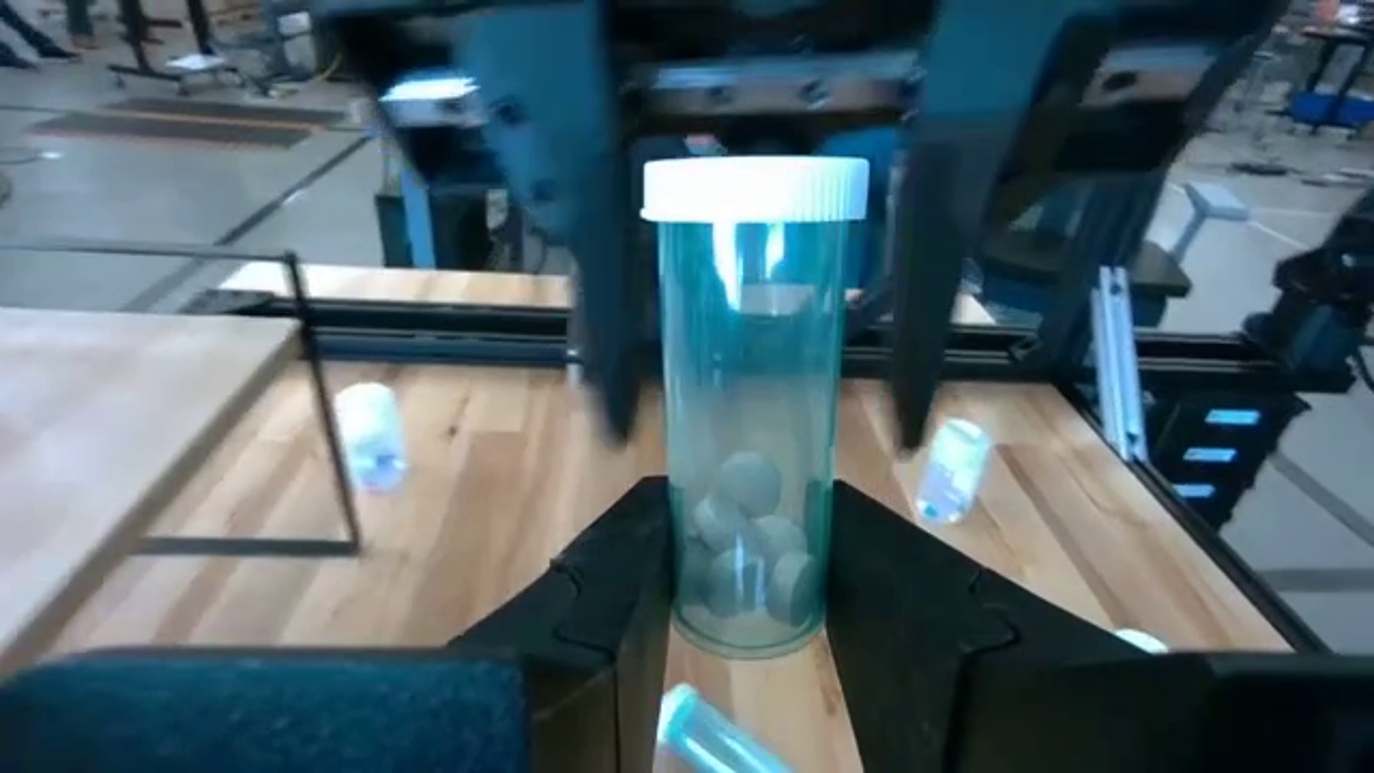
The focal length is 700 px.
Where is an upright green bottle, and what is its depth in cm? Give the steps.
Pixel: (750, 409)
Endpoints: (755, 157), (755, 655)
Size in the image = 655 - 157 = 498 px
Physical size ≈ 6.2 cm
Distance from the camera = focal length * physical size / size in the image = 700 * 6.2 / 498 = 8.7 cm
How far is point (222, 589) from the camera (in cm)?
36.6
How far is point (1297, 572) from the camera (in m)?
1.64
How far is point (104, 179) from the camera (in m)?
3.23
